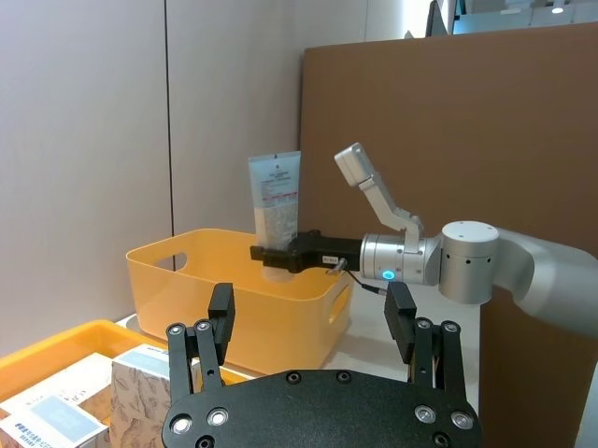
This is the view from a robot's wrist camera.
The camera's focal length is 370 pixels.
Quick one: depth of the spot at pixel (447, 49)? The spot at pixel (447, 49) sits about 0.765 m away.
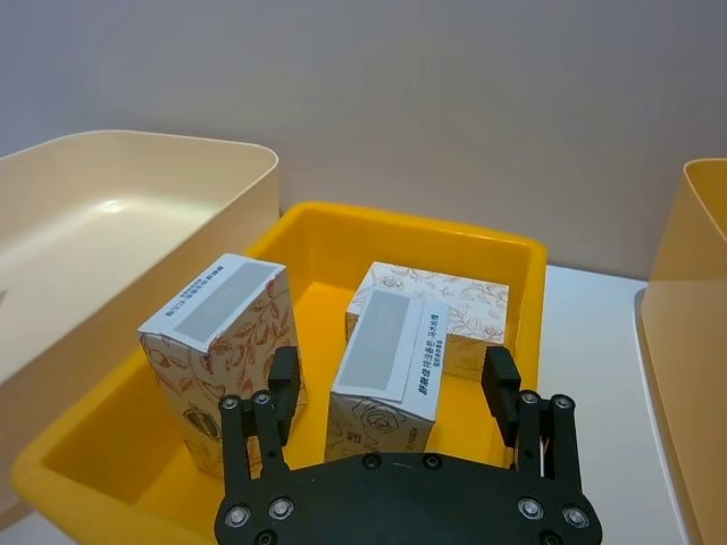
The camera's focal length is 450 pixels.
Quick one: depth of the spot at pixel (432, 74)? The spot at pixel (432, 74) sits about 0.342 m away.
